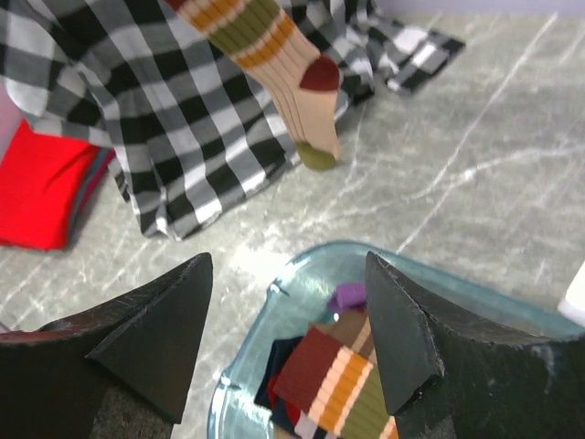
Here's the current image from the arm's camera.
Operator: lateral delta fingertips to the sock at (325, 380)
Robot: Right 1.2 inches
Operator: In the direction the gripper is pointing, how far off is the sock at (325, 380)?
Robot: Approx. 0.6 inches
